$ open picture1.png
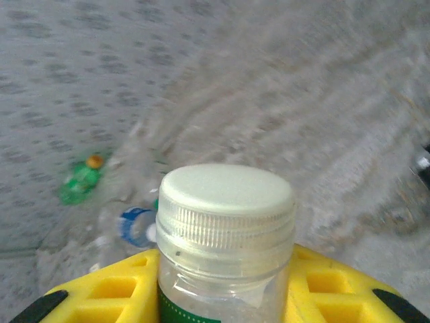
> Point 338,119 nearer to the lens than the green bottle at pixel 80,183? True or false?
true
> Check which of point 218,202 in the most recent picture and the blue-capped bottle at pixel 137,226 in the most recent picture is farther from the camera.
the blue-capped bottle at pixel 137,226 in the most recent picture
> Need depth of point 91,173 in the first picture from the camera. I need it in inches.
24.1 inches
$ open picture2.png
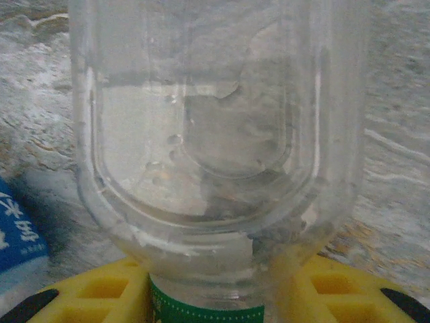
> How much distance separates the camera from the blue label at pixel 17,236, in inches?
3.7 inches
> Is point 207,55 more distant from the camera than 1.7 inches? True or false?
true
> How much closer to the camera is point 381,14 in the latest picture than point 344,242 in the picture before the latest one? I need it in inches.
7.7 inches
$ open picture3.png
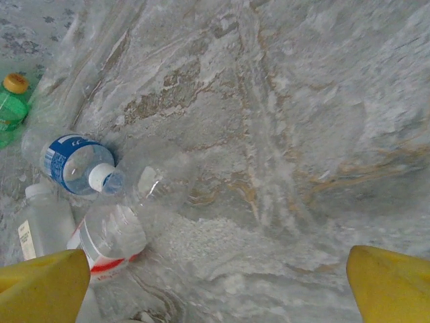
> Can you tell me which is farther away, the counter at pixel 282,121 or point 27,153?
point 27,153
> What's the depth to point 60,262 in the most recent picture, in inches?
3.1 inches
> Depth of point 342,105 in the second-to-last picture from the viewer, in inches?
3.6 inches
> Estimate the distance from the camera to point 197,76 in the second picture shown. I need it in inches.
3.9 inches
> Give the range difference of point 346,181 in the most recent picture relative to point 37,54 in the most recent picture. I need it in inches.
-9.6 inches
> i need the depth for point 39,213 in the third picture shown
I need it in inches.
13.6 inches
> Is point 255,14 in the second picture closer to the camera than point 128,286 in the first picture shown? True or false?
false
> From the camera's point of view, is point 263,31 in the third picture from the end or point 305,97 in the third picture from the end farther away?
point 263,31 in the third picture from the end
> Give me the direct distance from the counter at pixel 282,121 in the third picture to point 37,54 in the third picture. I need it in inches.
17.2 inches
